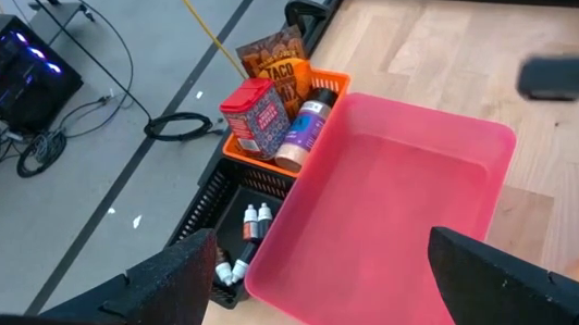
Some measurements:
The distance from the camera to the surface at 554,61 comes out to 19.5 centimetres.
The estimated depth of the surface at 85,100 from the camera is 209.5 centimetres.
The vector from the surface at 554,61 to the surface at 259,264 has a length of 28.6 centimetres.
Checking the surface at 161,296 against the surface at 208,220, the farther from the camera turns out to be the surface at 208,220.
